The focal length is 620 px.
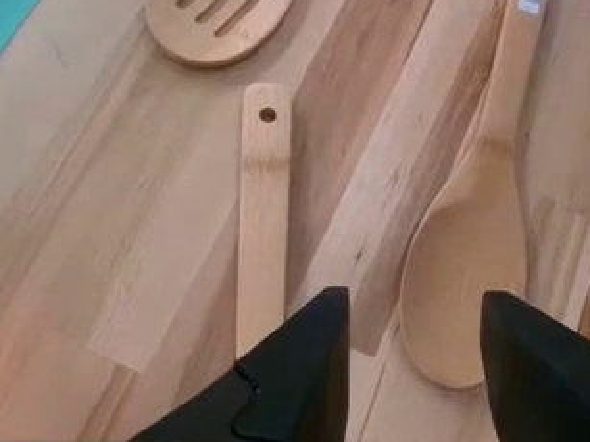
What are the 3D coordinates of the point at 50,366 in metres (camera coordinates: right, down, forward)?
(-0.100, 0.060, 0.268)

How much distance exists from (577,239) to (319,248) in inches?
5.24

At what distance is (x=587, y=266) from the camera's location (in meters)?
0.302

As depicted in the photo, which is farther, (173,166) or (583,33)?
(583,33)

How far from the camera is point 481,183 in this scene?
0.305 m

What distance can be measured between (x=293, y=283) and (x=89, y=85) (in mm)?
135

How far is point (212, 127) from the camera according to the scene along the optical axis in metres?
0.305

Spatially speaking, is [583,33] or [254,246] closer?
[254,246]

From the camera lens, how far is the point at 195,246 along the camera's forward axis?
28.8 cm

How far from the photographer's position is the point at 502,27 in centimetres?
33.3

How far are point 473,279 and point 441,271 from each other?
1.7cm

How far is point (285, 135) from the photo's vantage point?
0.298m

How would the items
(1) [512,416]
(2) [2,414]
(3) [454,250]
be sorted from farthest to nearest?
1. (3) [454,250]
2. (2) [2,414]
3. (1) [512,416]

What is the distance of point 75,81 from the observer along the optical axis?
0.305 m

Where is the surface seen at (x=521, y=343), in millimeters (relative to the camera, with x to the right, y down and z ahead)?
(30, 16, 80)

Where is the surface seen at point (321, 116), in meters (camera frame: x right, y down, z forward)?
(0.014, -0.052, 0.312)

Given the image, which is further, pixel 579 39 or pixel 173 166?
pixel 579 39

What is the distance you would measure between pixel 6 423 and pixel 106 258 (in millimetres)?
76

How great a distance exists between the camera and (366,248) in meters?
0.294

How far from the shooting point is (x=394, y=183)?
30.5 centimetres

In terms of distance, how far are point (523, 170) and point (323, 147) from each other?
0.346 ft

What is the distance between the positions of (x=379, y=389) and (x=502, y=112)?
0.504 ft

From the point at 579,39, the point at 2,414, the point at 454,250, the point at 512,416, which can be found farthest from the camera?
the point at 579,39
